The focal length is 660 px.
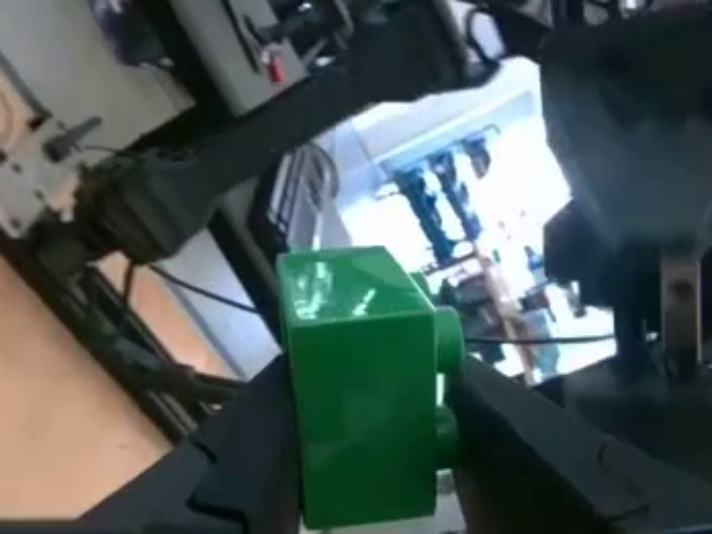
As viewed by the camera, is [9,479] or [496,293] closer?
[9,479]

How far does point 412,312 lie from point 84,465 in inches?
20.24

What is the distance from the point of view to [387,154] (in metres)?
5.204

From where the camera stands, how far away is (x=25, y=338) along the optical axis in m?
0.517

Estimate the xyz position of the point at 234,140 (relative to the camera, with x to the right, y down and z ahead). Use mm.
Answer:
(-100, -104, 534)

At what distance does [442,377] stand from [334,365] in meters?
0.017

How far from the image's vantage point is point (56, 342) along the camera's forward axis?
21.68 inches

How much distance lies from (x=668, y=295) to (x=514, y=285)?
511.5 cm

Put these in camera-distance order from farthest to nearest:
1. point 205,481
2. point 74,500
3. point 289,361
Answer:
point 74,500 → point 289,361 → point 205,481

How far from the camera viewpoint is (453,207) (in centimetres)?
523.5

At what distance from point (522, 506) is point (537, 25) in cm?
40.7

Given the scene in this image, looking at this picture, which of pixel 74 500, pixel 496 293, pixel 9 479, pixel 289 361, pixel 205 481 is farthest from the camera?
pixel 496 293

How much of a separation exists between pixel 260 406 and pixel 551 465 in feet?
0.115

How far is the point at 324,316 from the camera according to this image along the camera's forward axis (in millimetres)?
90

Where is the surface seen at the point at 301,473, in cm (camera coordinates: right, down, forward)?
(-0.8, 2.9, 9.2)

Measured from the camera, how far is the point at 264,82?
1002mm

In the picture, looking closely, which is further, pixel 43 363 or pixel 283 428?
pixel 43 363

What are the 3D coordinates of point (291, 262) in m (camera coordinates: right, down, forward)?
(-0.011, -0.001, 0.110)

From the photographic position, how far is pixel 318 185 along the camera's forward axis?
1.277 metres

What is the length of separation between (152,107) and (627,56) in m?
3.164

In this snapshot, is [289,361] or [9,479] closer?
[289,361]

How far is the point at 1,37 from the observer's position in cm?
214.6

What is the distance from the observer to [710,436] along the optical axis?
0.158 metres
